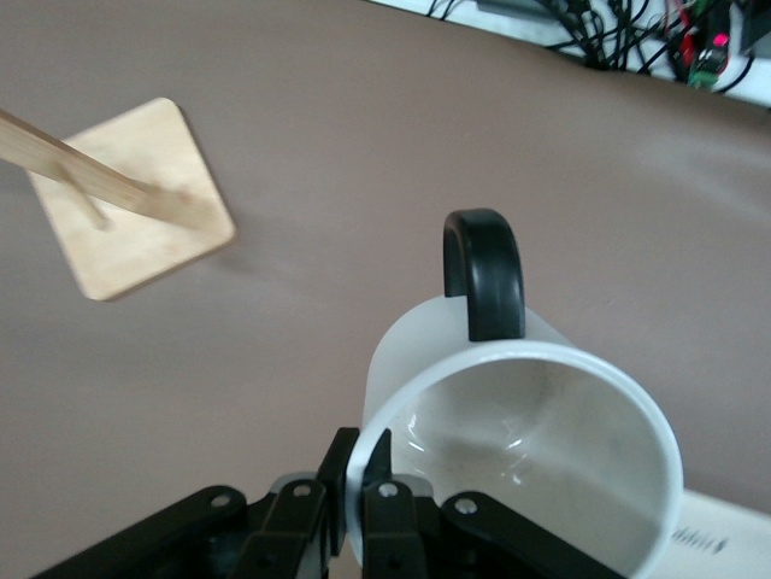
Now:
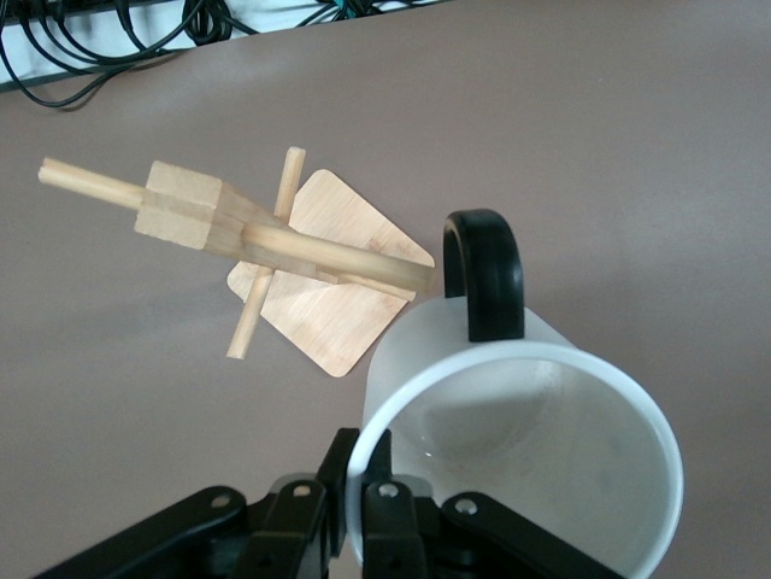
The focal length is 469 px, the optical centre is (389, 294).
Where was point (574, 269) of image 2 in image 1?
[361, 297]
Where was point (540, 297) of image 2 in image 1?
[318, 309]
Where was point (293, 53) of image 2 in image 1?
out of view
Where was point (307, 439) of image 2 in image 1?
[35, 346]
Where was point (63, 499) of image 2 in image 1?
out of view
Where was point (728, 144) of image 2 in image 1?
[555, 246]
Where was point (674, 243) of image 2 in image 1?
hidden
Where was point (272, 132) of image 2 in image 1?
[140, 43]
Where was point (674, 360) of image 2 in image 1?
hidden
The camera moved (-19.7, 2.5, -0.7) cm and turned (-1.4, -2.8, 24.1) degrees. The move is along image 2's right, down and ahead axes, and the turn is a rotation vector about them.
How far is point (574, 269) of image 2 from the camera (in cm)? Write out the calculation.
Same point in image 1: (361, 297)
Lens distortion: small
Corrected for the turn = (361, 297) rotated by (1.4, 2.8, -24.1) degrees = (385, 292)
Parallax in x = 385 - 574 = -189 px
Pixels from centre = 385 - 389 = -4 px
Depth = (focal length * move right - pixels from centre * move ahead) / parallax = (469 * (-19.7) - (-4) * (-0.7)) / (-189) = (-9239.3 - 2.8) / (-189) = -9242.1 / (-189) = 48.9 cm
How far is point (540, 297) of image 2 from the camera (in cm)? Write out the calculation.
Same point in image 1: (318, 309)
Lens distortion: small
Corrected for the turn = (318, 309) rotated by (1.4, 2.8, -24.1) degrees = (351, 321)
Parallax in x = 351 - 540 = -189 px
Pixels from centre = 351 - 389 = -38 px
Depth = (focal length * move right - pixels from centre * move ahead) / parallax = (469 * (-19.7) - (-38) * (-0.7)) / (-189) = (-9239.3 - 26.6) / (-189) = -9265.9 / (-189) = 49.0 cm
